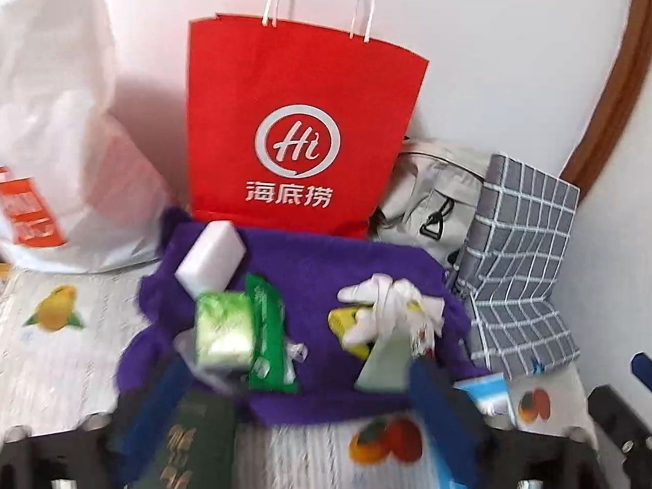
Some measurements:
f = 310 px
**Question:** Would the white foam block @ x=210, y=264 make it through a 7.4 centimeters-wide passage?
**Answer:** Yes

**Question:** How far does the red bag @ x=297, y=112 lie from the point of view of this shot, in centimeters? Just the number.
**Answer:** 27.0

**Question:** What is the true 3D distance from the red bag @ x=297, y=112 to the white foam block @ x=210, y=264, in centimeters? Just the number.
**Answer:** 17.5

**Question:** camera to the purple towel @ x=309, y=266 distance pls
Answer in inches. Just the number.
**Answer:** 15.4

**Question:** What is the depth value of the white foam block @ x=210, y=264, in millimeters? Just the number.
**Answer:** 314

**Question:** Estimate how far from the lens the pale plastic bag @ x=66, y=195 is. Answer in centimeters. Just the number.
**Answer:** 21.0

